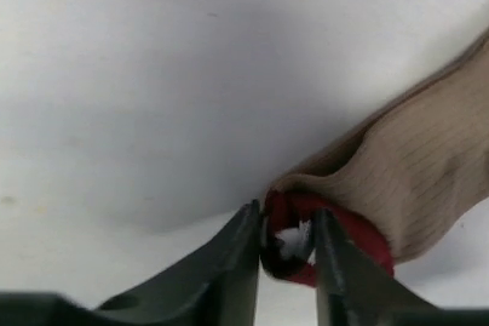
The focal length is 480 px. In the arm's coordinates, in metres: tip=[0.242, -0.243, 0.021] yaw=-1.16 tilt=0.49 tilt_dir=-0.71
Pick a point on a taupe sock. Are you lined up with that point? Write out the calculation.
Taupe sock: at (487, 127)
Where the gripper would land: (288, 216)
Error right in the image ~ 0.082 m
Error up in the image ~ 0.007 m
Image right, in the arm's axes = (cos(yaw), sin(yaw)) = (cos(-1.16), sin(-1.16)) = (0.399, -0.917)
Image up, in the arm's axes = (-sin(yaw), cos(yaw)) = (0.917, 0.399)
Move = error right * image right + error up * image up = 0.082 * (0.399, -0.917) + 0.007 * (0.917, 0.399) = (0.039, -0.072) m
Goal = tip + move = (0.242, -0.243) + (0.039, -0.072) = (0.281, -0.315) m
Distance to move = sqrt(0.039**2 + (-0.072)**2) = 0.082 m
Lined up (within 0.02 m)? 0.082 >= 0.02, so no
